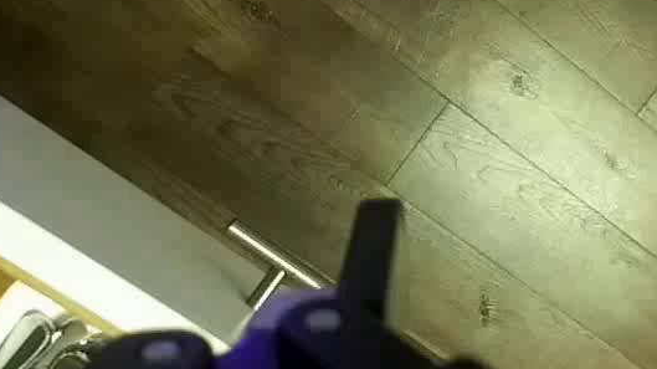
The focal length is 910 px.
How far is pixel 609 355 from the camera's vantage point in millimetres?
1372

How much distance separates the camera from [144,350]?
11.2 centimetres

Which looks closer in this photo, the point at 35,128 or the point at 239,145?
the point at 35,128

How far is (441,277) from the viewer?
52.52 inches

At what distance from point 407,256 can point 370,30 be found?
0.330 metres

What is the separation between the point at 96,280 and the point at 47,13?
87.7 centimetres

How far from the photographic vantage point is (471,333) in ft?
4.441

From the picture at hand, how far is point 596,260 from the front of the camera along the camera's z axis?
1341 mm

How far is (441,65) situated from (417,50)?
0.040 m

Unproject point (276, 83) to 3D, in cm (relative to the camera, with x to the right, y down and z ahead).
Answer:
(-6.8, -13.8, 126.9)

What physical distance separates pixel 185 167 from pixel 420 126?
32.5 cm

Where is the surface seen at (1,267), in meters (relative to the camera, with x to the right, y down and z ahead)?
(-0.152, 0.039, 0.470)

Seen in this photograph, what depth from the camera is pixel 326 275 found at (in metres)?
1.330

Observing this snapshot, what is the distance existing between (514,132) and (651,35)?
248 mm

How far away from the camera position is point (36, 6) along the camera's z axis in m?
1.236

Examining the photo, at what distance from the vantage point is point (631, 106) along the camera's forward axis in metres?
1.294

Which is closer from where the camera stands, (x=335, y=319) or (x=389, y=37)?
(x=335, y=319)

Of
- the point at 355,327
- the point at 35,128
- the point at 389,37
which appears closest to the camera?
the point at 355,327

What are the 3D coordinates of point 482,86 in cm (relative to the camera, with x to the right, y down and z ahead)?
(21.9, -14.0, 128.0)

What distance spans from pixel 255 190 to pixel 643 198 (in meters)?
0.573

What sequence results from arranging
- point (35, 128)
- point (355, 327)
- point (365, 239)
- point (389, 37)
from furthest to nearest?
point (389, 37) → point (35, 128) → point (365, 239) → point (355, 327)

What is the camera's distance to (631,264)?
1.344m

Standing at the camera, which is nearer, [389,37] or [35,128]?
[35,128]
